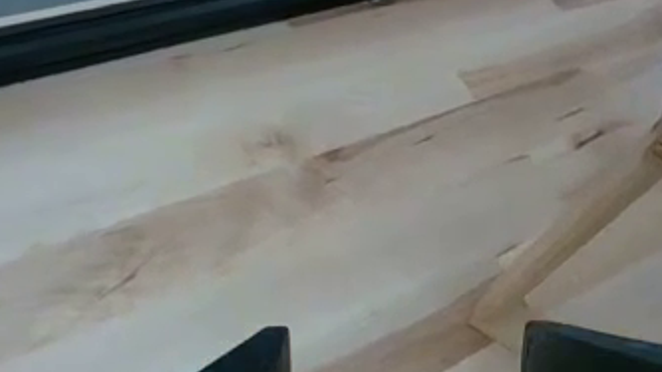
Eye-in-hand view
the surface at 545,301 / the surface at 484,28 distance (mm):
207
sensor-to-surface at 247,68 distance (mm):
387
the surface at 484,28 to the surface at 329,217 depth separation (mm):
119
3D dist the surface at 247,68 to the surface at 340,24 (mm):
77
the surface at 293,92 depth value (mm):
385
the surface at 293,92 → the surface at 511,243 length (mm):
154
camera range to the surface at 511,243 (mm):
360
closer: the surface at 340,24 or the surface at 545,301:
surface at 545,301
